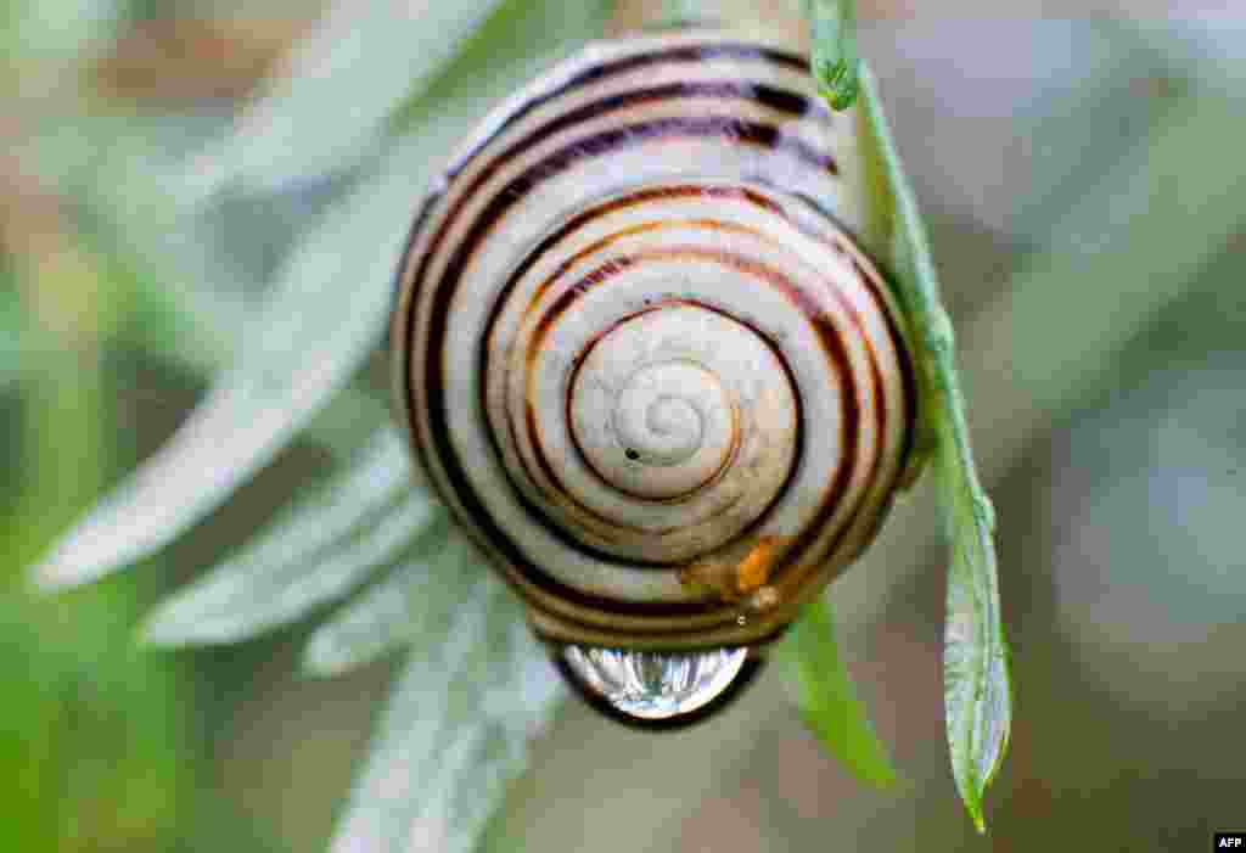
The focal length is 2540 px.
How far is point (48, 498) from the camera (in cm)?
13.3
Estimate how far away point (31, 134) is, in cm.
13.6
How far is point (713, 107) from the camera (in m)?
0.089
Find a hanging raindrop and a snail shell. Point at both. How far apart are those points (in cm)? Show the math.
Hanging raindrop: at (657, 680), depth ≈ 9.1 cm
Snail shell: at (656, 344), depth ≈ 8.6 cm
Gap across the image ≈ 1.2 cm
Depth gap = 9.1 - 8.6 = 0.5 cm
Distance = √(gap across the image² + depth gap²) = √(1.2² + 0.5²) = 1.3 cm
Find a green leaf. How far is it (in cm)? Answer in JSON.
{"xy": [953, 471], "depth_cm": 8.3}
